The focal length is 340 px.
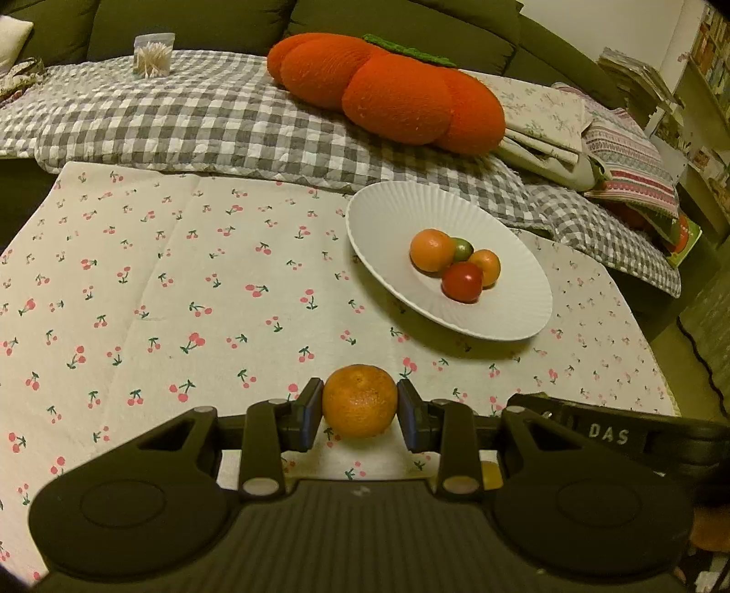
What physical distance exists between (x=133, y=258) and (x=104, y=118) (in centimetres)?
22.4

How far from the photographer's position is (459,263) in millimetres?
294

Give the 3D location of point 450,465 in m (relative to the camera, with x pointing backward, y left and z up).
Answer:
(-0.070, -0.020, -0.036)

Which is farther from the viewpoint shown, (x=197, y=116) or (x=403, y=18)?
(x=403, y=18)

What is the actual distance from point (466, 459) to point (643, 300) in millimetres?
870

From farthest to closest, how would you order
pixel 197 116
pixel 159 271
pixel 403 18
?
pixel 403 18 → pixel 197 116 → pixel 159 271

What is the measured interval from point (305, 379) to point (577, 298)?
1.229 feet

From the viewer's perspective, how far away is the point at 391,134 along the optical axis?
0.358 m

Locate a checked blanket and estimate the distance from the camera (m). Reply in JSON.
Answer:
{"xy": [191, 114], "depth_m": 0.310}

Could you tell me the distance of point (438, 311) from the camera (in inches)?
10.10

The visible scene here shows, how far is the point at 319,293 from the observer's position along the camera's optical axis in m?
0.262

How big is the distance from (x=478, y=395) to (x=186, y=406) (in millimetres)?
205

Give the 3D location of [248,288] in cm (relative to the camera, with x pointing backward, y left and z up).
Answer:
(-25.1, 8.5, 1.4)

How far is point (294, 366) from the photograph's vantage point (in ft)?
0.717

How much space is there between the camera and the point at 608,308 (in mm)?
394

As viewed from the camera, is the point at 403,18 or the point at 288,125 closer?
the point at 288,125

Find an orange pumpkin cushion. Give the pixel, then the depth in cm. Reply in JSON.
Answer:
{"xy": [388, 91], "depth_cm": 31.9}

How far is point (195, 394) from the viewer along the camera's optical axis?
185 millimetres

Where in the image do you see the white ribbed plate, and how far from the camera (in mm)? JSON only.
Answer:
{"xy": [515, 319], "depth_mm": 278}

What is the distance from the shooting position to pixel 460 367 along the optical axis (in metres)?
0.257
